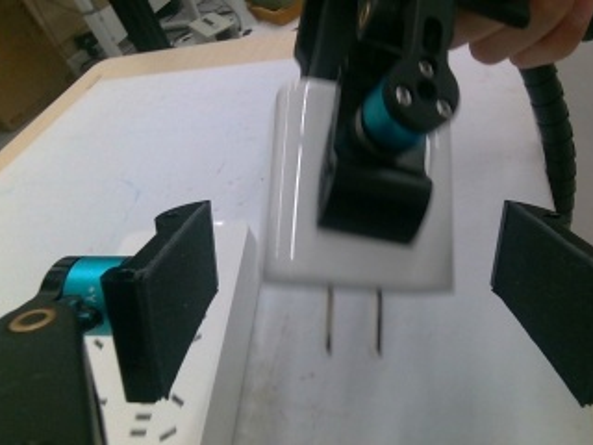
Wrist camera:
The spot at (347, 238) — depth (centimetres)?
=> Roughly 9.3 cm.
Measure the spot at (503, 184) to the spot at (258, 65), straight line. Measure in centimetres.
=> I get 30.5 cm.
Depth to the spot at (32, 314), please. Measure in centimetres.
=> Estimated at 6.7 cm.
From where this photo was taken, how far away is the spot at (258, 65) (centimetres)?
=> It's about 45.0 cm away.
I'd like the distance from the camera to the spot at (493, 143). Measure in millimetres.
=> 274 mm.
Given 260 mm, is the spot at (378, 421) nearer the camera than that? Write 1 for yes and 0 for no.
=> 1
